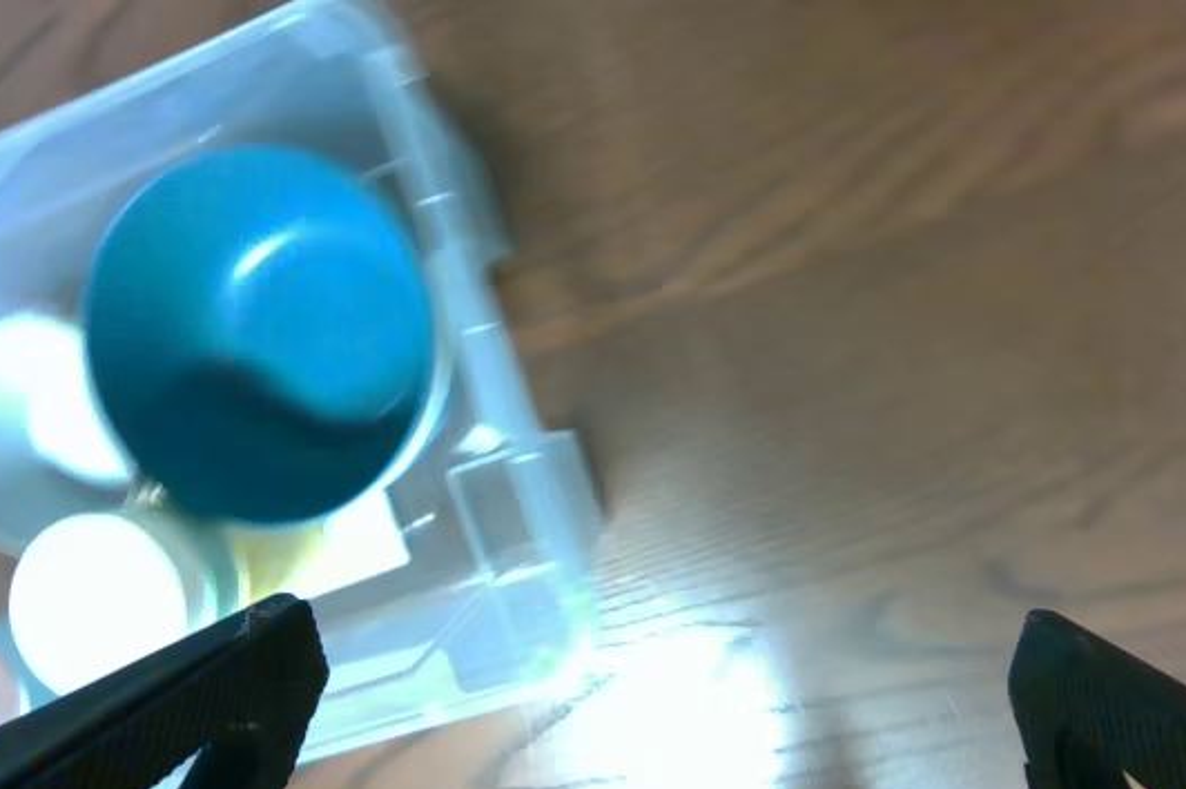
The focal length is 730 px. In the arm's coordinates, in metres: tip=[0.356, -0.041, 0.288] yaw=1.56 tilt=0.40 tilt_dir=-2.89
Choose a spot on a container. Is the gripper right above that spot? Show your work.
Container: pixel (451, 631)
Spot straight below the gripper: (718, 440)
Gap right in the picture ≈ -0.152 m
Gap up in the picture ≈ -0.114 m
Picture right, in the arm's axes = (cos(yaw), sin(yaw)) = (cos(1.56), sin(1.56)) = (0.011, 1.000)
Picture up, in the arm's axes = (-sin(yaw), cos(yaw)) = (-1.000, 0.011)
Move = gap right · picture right + gap up · picture up = -0.152 · (0.011, 1.000) + (-0.114) · (-1.000, 0.011) = (0.112, -0.153) m
Target = tip + move = (0.356, -0.041) + (0.112, -0.153) = (0.468, -0.194) m
Length of the move = √(0.112² + (-0.153)²) = 0.190 m
Lined up (within 0.02 m)? 0.190 ≥ 0.02, so no
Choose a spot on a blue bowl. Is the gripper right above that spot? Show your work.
Blue bowl: pixel (257, 322)
Spot straight below the gripper: (718, 440)
Gap right in the picture ≈ -0.244 m
Gap up in the picture ≈ 0.061 m
Picture right, in the arm's axes = (cos(yaw), sin(yaw)) = (cos(1.56), sin(1.56)) = (0.011, 1.000)
Picture up, in the arm's axes = (-sin(yaw), cos(yaw)) = (-1.000, 0.011)
Move = gap right · picture right + gap up · picture up = -0.244 · (0.011, 1.000) + 0.061 · (-1.000, 0.011) = (-0.064, -0.243) m
Target = tip + move = (0.356, -0.041) + (-0.064, -0.243) = (0.292, -0.284) m
Length of the move = √((-0.064)² + (-0.243)²) = 0.251 m
Lined up (within 0.02 m)? 0.251 ≥ 0.02, so no
